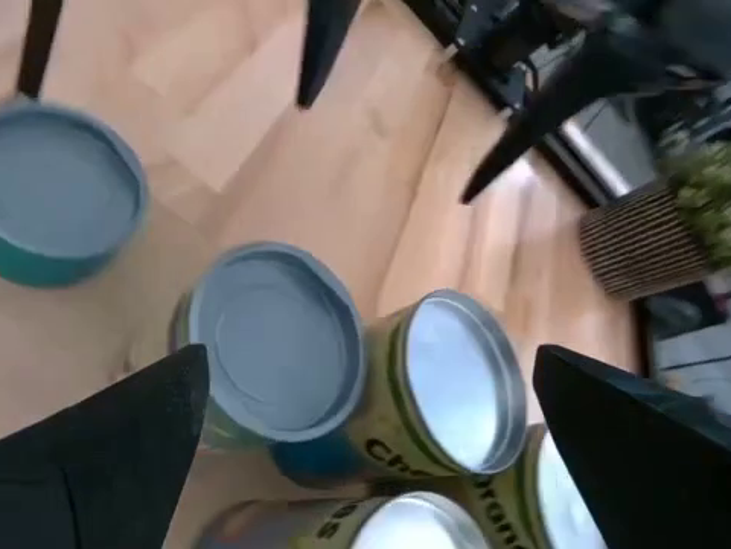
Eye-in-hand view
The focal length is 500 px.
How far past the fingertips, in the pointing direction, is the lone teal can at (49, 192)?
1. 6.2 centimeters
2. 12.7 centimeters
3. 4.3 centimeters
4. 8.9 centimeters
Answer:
4. 8.9 centimeters
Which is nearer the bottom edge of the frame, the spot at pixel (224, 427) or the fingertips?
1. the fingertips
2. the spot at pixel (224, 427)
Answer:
2. the spot at pixel (224, 427)
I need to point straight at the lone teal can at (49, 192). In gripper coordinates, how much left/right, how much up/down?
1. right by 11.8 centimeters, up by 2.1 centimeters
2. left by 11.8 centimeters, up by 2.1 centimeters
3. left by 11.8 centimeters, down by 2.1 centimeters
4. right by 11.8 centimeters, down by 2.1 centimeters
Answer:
2. left by 11.8 centimeters, up by 2.1 centimeters
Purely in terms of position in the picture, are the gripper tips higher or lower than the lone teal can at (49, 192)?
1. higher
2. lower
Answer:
2. lower
